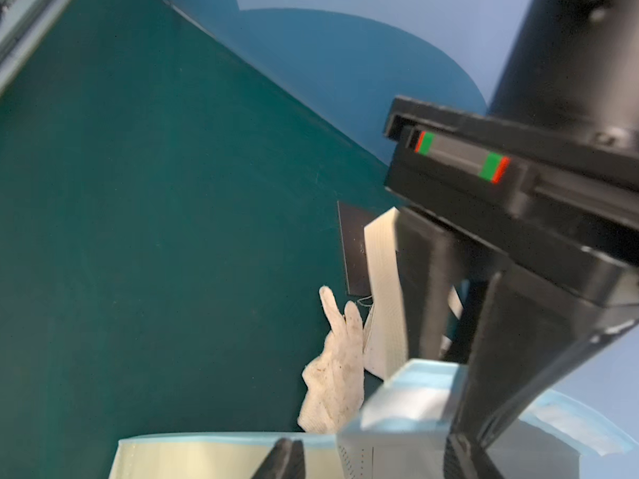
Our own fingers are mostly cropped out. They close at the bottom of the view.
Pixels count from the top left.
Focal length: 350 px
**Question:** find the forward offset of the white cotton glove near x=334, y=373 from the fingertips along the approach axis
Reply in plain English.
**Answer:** 27.4 centimetres from the fingertips.

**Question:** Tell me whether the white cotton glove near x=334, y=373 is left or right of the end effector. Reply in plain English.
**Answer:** Left, I think.

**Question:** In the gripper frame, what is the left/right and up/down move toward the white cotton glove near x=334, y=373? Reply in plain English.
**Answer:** You'd move 4.4 centimetres to the left and 22.5 centimetres down.

